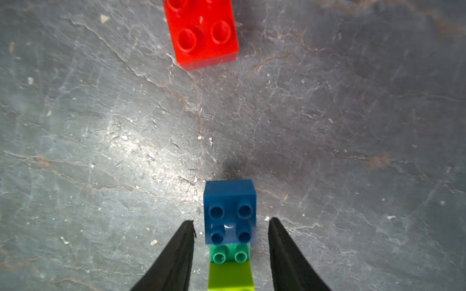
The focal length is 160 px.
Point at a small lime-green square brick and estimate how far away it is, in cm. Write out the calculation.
Position in the image: (230, 275)
Edges: (208, 276), (251, 276)
Span in the image = 251 - 208 = 43 px
Physical span ≈ 3.0 cm
Depth = focal length × physical span / span in the image = 160 × 3.0 / 43 = 11.2 cm
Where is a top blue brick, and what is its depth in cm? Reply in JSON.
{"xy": [230, 197], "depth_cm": 9.5}
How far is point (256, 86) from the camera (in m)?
0.122
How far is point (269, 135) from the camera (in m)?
0.129
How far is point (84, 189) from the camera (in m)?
0.131
